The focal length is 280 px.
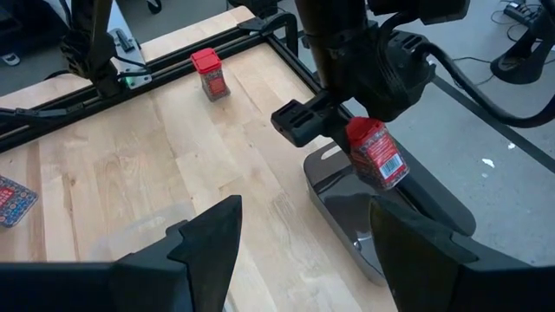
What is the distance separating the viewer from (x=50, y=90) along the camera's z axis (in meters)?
0.64

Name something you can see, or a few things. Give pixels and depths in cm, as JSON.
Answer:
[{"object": "bin", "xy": [348, 208], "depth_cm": 43.1}]

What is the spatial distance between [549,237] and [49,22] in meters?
3.35

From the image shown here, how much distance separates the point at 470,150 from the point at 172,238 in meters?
1.70

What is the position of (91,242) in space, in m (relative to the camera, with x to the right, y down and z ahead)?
(-0.296, 0.137, 0.439)

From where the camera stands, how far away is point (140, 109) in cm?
59.2

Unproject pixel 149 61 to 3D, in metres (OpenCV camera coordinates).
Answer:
(-0.311, -0.230, 0.672)

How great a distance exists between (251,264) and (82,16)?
45.0 centimetres

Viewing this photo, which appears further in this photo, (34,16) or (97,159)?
(34,16)

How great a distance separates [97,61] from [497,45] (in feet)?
7.58

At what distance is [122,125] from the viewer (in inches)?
22.51

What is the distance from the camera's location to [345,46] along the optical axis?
242 millimetres

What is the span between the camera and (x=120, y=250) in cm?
42.8

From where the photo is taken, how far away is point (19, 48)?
2.16 metres

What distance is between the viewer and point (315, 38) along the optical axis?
9.75 inches

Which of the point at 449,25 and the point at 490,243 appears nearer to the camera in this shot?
the point at 490,243

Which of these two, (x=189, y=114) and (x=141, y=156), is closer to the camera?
(x=141, y=156)

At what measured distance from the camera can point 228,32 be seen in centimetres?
68.2
